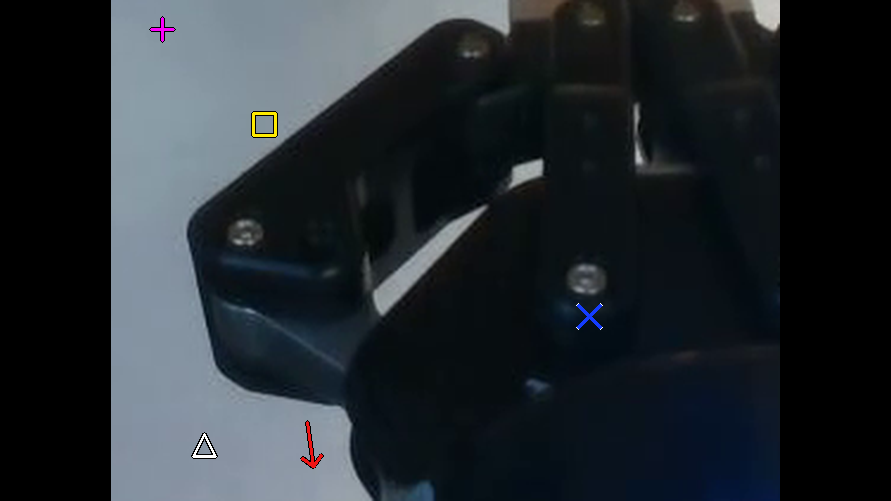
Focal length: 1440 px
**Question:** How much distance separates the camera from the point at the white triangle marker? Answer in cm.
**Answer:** 48.8

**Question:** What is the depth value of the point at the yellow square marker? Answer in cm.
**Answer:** 42.9

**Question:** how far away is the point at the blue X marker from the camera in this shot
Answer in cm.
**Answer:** 13.5

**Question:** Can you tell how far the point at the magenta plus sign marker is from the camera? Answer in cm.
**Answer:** 41.9

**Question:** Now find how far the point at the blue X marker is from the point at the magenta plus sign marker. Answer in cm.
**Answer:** 30.8

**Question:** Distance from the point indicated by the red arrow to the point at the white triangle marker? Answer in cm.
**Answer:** 3.7

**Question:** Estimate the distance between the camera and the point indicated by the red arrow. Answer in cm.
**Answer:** 48.7

